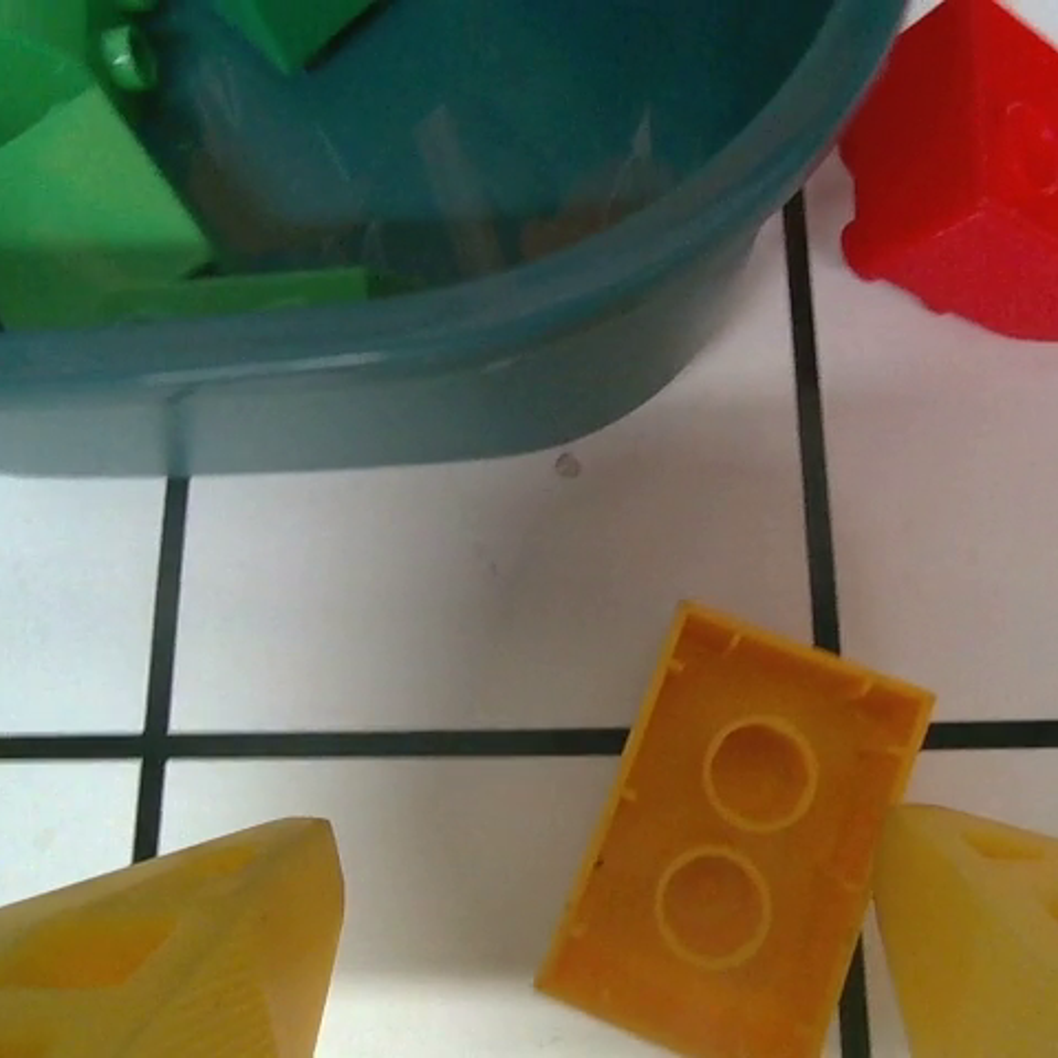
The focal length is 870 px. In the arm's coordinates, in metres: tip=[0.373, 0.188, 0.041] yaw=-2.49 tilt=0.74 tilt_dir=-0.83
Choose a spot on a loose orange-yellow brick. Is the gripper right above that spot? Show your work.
Loose orange-yellow brick: at (741, 847)
Going straight down, the gripper lands at: (619, 842)
Offset right in the image ≈ 0.017 m
Offset up in the image ≈ -0.001 m
Image right, in the arm's axes = (cos(yaw), sin(yaw)) = (cos(-2.49), sin(-2.49)) = (-0.795, -0.606)
Image up, in the arm's axes = (-sin(yaw), cos(yaw)) = (0.606, -0.795)
Move = offset right · image right + offset up · image up = 0.017 · (-0.795, -0.606) + (-0.001) · (0.606, -0.795) = (-0.014, -0.010) m
Goal = tip + move = (0.373, 0.188) + (-0.014, -0.010) = (0.359, 0.178) m
Distance to move = √((-0.014)² + (-0.010)²) = 0.017 m
Lined up (within 0.02 m)? 0.017 < 0.02, so yes
